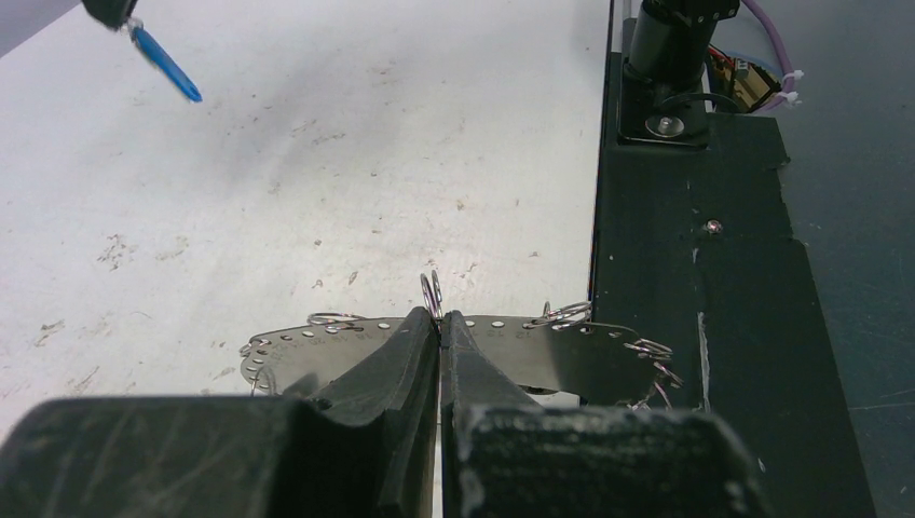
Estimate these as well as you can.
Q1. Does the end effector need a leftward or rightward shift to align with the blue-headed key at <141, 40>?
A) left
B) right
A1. A) left

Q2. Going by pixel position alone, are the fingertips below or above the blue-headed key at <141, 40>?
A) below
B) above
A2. A) below

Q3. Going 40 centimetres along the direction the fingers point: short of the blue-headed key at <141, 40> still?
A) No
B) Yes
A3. A) No

